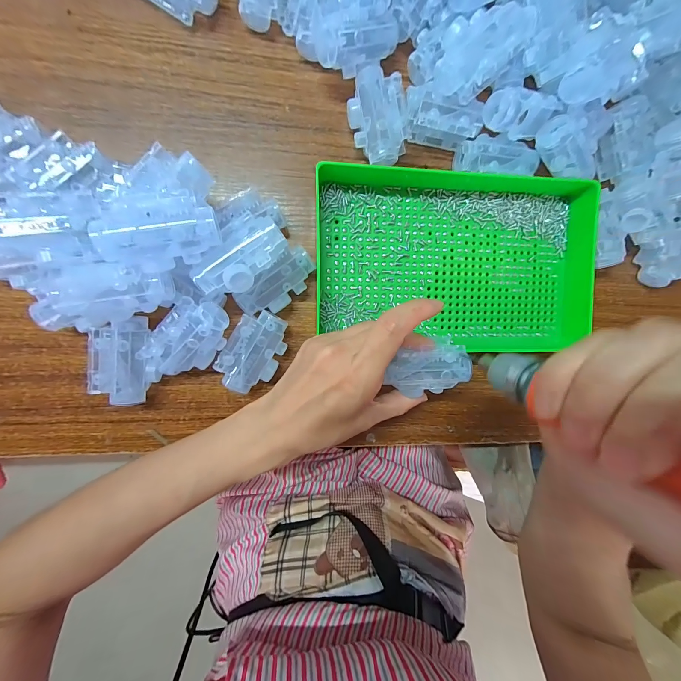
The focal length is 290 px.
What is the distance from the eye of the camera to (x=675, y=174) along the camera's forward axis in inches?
10.51

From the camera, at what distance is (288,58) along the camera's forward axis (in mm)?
249

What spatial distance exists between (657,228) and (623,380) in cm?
28.1

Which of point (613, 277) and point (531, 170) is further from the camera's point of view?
point (613, 277)

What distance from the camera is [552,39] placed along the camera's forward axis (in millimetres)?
227

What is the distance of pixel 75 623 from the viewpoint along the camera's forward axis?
0.645 metres

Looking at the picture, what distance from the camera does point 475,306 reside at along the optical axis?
10.87 inches

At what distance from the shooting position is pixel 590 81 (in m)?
0.221

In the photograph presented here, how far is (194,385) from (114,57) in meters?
0.267

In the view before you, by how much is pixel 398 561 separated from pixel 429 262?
320mm

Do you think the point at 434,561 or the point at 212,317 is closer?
the point at 212,317

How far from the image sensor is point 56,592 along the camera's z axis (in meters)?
0.190

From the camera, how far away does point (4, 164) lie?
20.7cm

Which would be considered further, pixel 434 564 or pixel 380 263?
pixel 434 564

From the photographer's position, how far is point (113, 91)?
0.233 m

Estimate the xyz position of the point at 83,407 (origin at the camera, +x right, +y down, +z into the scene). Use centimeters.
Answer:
(-21.7, 5.6, 24.8)

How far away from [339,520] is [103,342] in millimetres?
302

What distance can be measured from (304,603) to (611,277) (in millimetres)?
454

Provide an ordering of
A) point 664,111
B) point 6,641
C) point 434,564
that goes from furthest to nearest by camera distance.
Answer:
1. point 434,564
2. point 664,111
3. point 6,641

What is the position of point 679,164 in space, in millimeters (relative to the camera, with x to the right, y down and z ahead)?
(304, -158, 263)

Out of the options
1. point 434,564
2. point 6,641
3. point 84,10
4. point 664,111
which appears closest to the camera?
point 6,641

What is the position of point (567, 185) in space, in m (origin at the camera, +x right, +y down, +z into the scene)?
(0.203, -0.138, 0.263)

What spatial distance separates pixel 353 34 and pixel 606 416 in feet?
0.945
